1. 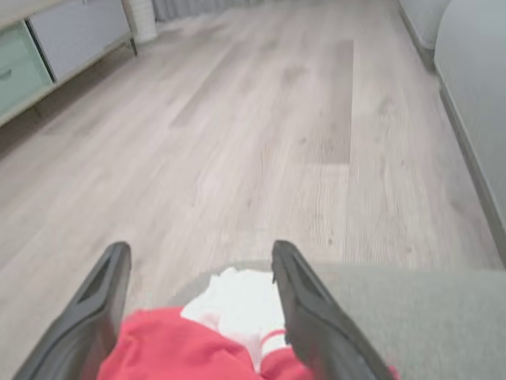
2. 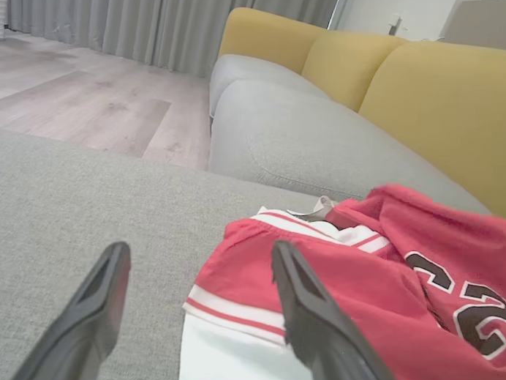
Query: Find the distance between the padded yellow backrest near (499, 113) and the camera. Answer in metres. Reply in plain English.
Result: The range from the camera to the padded yellow backrest near (499, 113) is 0.945 m.
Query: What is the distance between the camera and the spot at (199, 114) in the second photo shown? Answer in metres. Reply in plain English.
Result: The camera sees the spot at (199, 114) in the second photo shown at a depth of 2.261 m.
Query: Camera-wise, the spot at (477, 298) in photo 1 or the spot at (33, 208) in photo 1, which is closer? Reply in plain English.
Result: Weighing the spot at (477, 298) in photo 1 against the spot at (33, 208) in photo 1 for camera distance, the nearer is the spot at (477, 298) in photo 1.
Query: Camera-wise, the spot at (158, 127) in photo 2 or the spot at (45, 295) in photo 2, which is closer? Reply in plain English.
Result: Depth-wise, of the spot at (158, 127) in photo 2 and the spot at (45, 295) in photo 2, the nearer is the spot at (45, 295) in photo 2.
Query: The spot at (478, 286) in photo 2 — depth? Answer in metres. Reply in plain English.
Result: The distance between the lens and the spot at (478, 286) in photo 2 is 0.274 m.
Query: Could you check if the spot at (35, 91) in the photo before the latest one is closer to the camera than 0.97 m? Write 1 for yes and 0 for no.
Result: 0
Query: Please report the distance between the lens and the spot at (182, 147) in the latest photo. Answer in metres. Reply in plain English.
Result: Relative to the camera, the spot at (182, 147) in the latest photo sits at a depth of 1.644 m.
